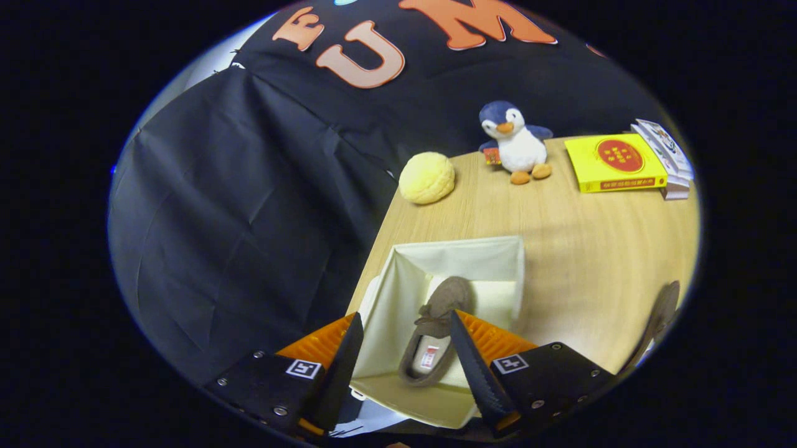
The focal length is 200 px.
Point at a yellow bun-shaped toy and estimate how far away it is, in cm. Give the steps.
Position in the image: (427, 175)
Edge pixels: (399, 177), (454, 177)
Size in pixels = 454 - 399 = 55 px
True size ≈ 14.2 cm
Distance from the camera = focal length · true size / size in pixels = 200 · 14.2 / 55 = 51.6 cm
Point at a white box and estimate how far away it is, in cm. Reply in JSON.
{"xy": [485, 260], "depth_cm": 25.7}
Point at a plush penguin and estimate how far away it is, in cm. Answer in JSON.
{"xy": [521, 148], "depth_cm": 35.3}
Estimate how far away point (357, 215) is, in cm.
100.2
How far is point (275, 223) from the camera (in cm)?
68.1
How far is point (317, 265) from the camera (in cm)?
80.6
